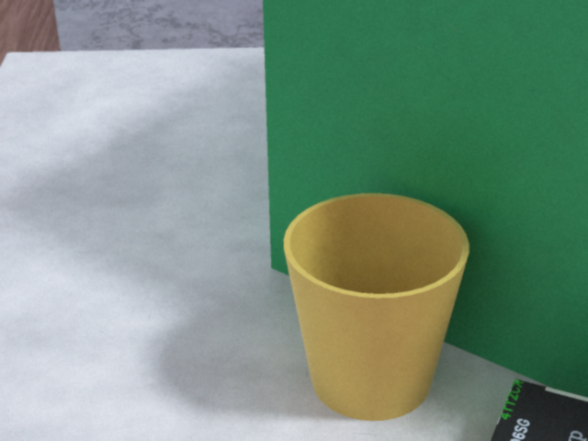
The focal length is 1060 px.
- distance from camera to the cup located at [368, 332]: 49.9 cm
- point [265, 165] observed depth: 76.3 cm
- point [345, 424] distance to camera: 54.2 cm
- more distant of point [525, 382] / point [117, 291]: Point [117, 291]
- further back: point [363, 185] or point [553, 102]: Point [363, 185]
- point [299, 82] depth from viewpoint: 57.2 cm
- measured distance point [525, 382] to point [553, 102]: 14.0 cm
